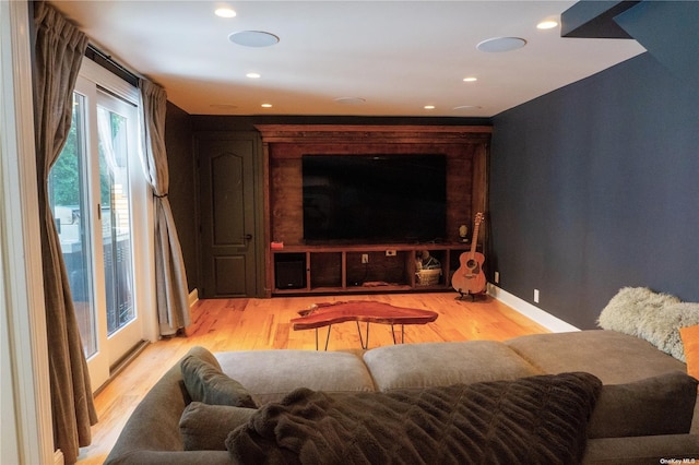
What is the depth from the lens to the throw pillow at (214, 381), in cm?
142.3
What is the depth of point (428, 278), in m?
5.992
